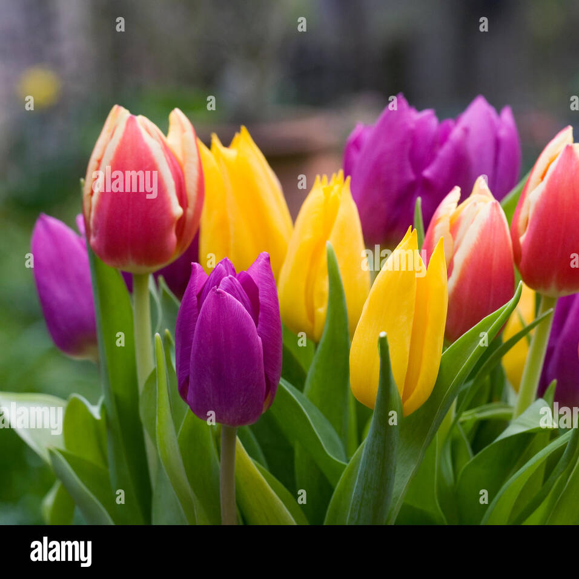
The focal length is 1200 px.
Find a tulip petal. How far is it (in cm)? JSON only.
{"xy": [386, 321], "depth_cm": 51.4}
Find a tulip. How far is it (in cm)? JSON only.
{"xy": [403, 325], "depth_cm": 51.4}
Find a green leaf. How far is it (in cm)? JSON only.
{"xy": [120, 387], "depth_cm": 61.4}
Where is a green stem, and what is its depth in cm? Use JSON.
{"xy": [144, 352], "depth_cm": 59.5}
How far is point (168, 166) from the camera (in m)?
0.555
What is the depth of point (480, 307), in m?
0.553
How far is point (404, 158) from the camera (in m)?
0.610
